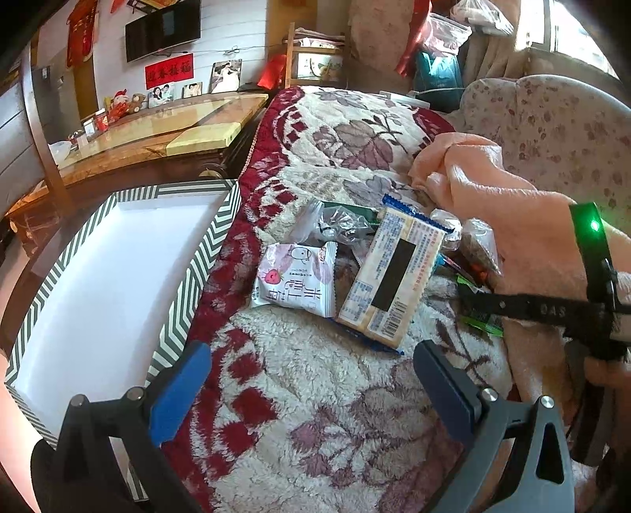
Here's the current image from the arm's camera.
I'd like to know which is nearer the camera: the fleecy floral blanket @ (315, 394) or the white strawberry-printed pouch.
The fleecy floral blanket

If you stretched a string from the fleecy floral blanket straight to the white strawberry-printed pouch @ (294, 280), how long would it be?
3.7 in

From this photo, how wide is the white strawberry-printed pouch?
2.6 in

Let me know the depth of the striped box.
8.1 in

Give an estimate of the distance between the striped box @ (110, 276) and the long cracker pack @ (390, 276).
11.5 in

